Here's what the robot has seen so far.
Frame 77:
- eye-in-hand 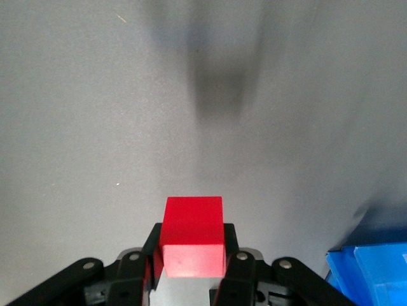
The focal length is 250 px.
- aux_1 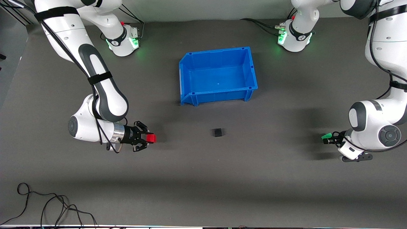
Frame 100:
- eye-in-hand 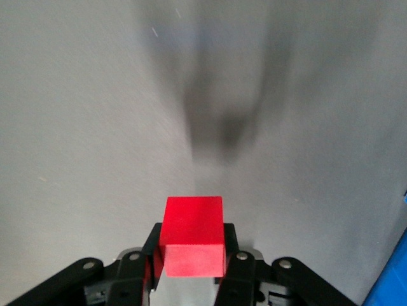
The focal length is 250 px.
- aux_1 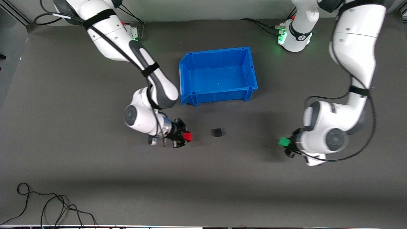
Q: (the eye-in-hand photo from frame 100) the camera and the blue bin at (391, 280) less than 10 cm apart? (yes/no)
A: No
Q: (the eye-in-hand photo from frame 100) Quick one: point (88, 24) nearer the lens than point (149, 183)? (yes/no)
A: Yes
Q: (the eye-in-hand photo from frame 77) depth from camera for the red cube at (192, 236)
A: The red cube at (192, 236) has a depth from the camera of 13.2 cm.
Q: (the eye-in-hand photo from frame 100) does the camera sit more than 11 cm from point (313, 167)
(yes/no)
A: Yes
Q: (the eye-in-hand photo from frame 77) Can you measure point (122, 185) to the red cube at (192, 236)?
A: The distance of point (122, 185) from the red cube at (192, 236) is about 14.7 cm.
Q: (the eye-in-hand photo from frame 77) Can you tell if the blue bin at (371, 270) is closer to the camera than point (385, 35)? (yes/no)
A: No
